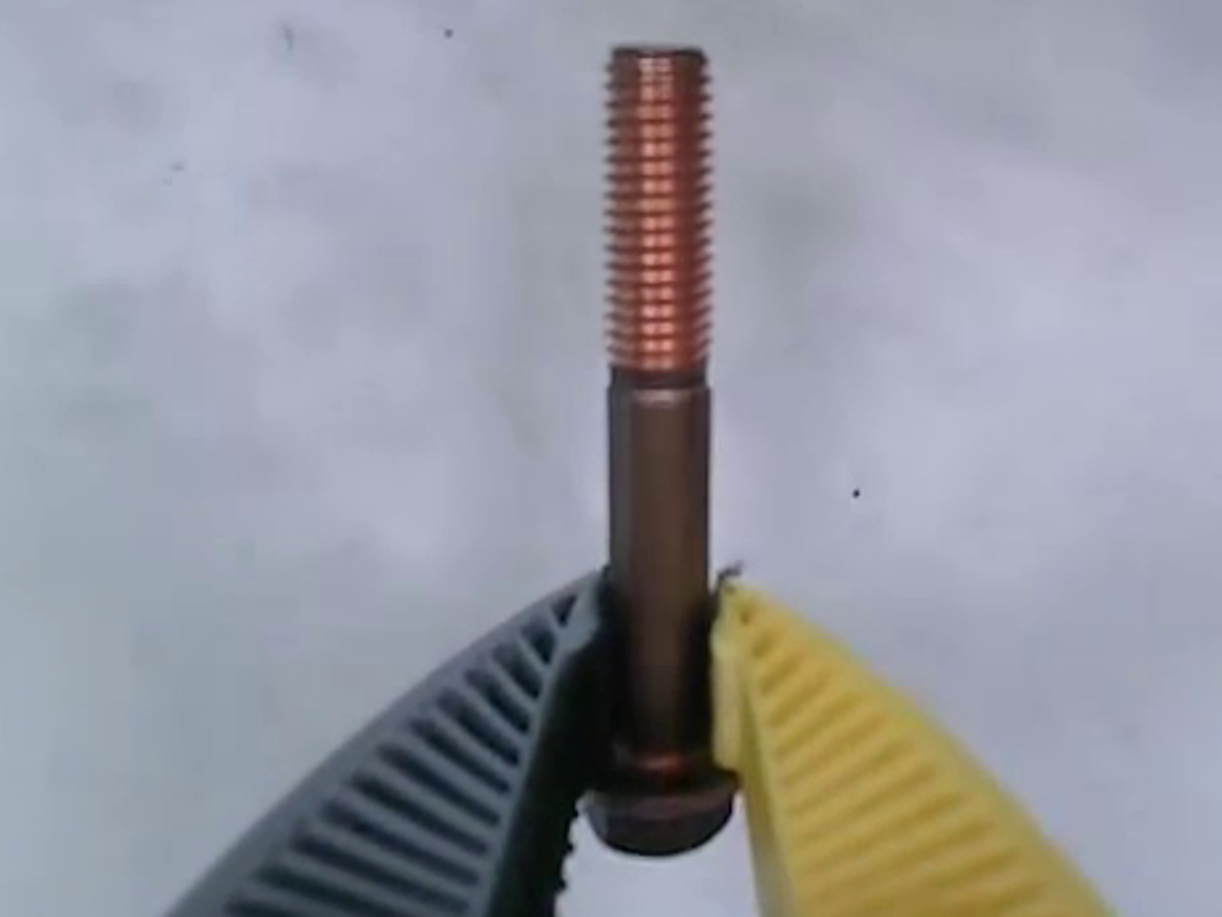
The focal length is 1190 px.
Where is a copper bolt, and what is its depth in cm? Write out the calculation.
Position in the image: (658, 412)
Endpoints: (661, 855), (681, 49)
Apparent size = √((681 − 661)² + (855 − 49)²) = 806 px
Real size ≈ 7.7 cm
Distance = focal length × real size / apparent size = 1190 × 7.7 / 806 = 11.4 cm
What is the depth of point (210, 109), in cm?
14.6
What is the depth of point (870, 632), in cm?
18.0
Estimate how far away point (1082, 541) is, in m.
0.176
